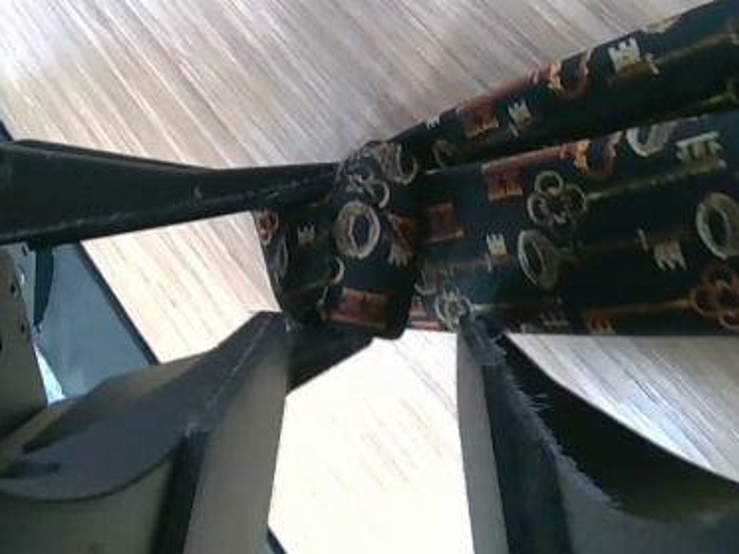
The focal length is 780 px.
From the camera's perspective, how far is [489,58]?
0.140 meters

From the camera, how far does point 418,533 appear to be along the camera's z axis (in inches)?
8.22

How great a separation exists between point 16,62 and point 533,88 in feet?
0.872

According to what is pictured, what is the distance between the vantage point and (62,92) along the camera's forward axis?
294 mm

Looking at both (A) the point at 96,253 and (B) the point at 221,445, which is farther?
(A) the point at 96,253

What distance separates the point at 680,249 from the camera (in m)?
0.111

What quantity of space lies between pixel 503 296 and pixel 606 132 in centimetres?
3.7

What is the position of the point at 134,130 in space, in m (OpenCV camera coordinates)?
(-0.079, -0.049, 0.259)

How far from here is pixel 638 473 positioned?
0.247 feet

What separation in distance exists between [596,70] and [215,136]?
0.425 ft

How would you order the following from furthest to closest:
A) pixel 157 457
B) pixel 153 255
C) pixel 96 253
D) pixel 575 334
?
pixel 96 253 → pixel 153 255 → pixel 575 334 → pixel 157 457

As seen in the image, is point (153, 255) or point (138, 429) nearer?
point (138, 429)

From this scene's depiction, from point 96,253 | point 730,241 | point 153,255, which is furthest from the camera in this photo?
point 96,253

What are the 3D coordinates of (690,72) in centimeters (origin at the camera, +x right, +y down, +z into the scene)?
(4.5, -2.9, 10.7)

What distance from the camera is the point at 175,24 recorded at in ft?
0.714

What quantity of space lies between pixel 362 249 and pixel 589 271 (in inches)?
1.78

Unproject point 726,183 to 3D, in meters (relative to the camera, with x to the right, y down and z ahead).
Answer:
(0.048, -0.013, 0.103)

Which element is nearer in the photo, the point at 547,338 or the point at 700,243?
the point at 700,243

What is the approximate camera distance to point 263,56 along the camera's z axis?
0.626ft

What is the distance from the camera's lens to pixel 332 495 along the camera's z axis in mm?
237

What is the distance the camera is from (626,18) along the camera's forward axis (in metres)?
0.117

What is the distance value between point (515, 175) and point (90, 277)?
0.246 meters

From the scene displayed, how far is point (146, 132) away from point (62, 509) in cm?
21.8
